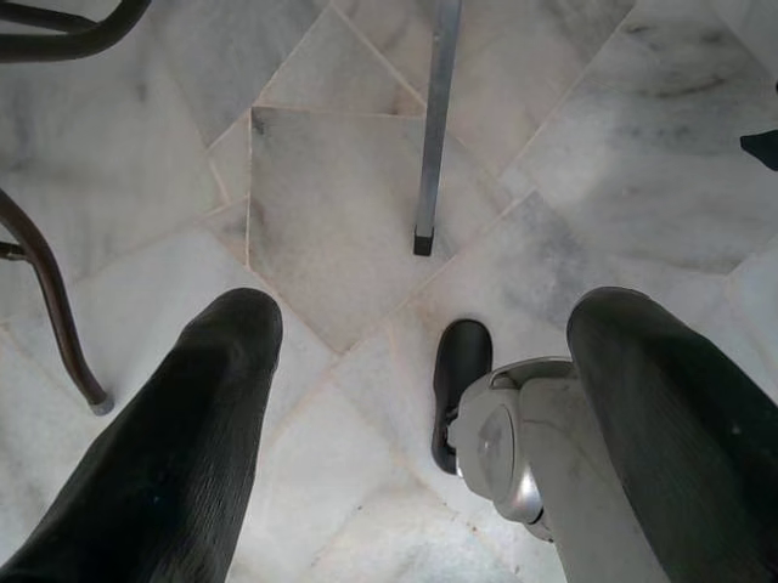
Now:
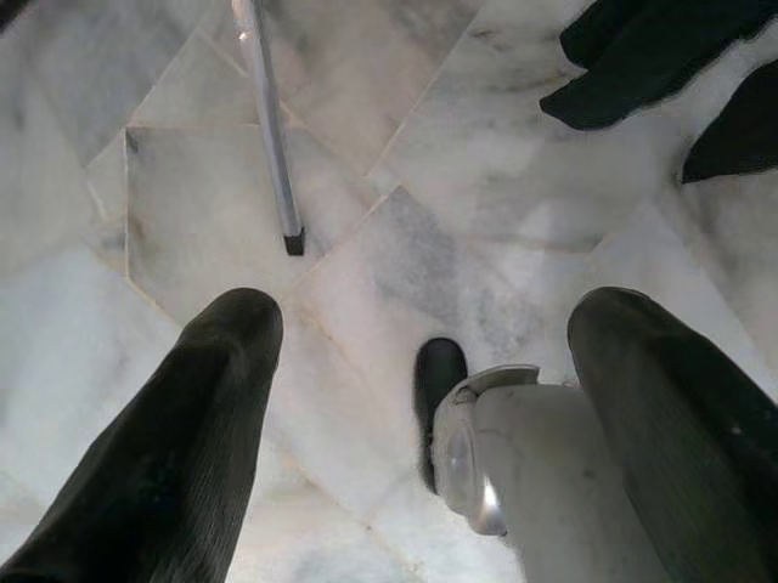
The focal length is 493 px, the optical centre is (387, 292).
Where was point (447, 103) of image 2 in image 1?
[592, 105]
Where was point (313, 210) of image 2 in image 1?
[442, 210]
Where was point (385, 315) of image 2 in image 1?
[510, 324]
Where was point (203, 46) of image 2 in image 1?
[337, 24]
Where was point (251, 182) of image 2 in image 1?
[380, 175]
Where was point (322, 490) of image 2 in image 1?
[432, 490]
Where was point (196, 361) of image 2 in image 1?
on the gripper
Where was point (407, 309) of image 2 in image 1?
[532, 319]
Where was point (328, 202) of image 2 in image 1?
[459, 202]
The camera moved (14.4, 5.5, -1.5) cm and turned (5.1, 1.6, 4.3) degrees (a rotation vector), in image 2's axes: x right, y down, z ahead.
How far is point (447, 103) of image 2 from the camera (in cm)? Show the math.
Same point in image 1: (592, 105)
Lens distortion: small
Corrected for the turn = (592, 105) rotated by (-5.1, -1.6, -4.3) degrees = (558, 142)
Parallax in x = 558 - 447 = 111 px
Pixels from centre = 558 - 387 = 171 px
Depth = (focal length * move right - pixels from centre * move ahead) / parallax = (493 * 14.4 - 171 * (-1.5)) / 111 = (7099.2 - (-256.5)) / 111 = 7355.7 / 111 = 66.3 cm
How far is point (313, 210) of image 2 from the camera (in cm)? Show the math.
Same point in image 1: (442, 210)
Lens distortion: small
Corrected for the turn = (442, 210) rotated by (-5.1, -1.6, -4.3) degrees = (423, 251)
Parallax in x = 423 - 313 = 110 px
Pixels from centre = 423 - 387 = 36 px
Depth = (focal length * move right - pixels from centre * move ahead) / parallax = (493 * 14.4 - 36 * (-1.5)) / 110 = (7099.2 - (-54)) / 110 = 7153.2 / 110 = 65.0 cm
